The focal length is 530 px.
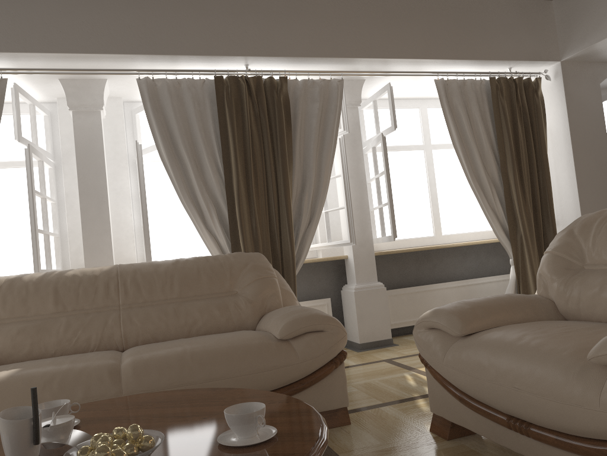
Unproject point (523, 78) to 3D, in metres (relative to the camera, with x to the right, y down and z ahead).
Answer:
(2.11, -1.43, 5.03)

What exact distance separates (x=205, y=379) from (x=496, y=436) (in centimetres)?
121

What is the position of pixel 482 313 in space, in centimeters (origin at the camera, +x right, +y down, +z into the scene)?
(73, 35, 215)

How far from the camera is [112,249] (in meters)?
3.91

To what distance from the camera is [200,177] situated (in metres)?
3.79

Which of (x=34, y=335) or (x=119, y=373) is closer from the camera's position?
(x=119, y=373)

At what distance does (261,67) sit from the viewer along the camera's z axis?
404 centimetres

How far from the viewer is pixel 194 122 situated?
12.5ft

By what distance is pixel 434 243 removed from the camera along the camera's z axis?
5.26 m

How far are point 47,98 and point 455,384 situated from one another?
3.80 m

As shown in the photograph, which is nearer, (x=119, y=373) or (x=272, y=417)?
(x=272, y=417)

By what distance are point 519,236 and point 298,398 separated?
281 cm

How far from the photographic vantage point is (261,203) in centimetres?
385

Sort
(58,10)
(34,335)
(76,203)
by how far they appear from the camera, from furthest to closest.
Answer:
(76,203), (58,10), (34,335)

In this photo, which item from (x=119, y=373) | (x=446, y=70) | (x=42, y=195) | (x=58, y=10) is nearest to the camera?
(x=119, y=373)

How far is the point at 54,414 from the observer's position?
4.48 ft

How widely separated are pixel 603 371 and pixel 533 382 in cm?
23

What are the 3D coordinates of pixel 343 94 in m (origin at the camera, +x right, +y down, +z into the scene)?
(0.33, -1.11, 4.39)

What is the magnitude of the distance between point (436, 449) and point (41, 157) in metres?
3.36

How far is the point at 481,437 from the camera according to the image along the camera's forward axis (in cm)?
220

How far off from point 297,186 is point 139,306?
1621mm

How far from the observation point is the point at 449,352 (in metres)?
2.10

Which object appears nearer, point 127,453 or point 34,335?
point 127,453
